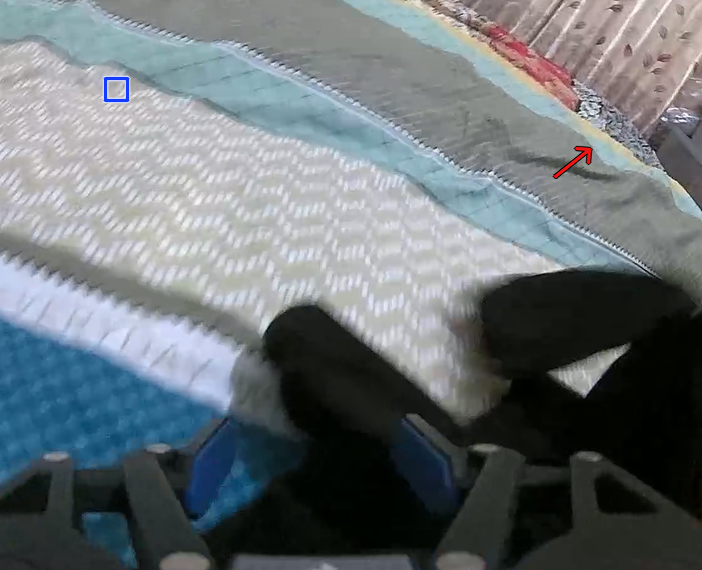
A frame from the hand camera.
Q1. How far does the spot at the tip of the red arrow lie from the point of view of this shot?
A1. 69.8 centimetres.

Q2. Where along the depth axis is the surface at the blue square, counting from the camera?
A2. 40.1 centimetres.

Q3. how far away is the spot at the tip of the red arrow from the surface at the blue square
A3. 70.3 centimetres.

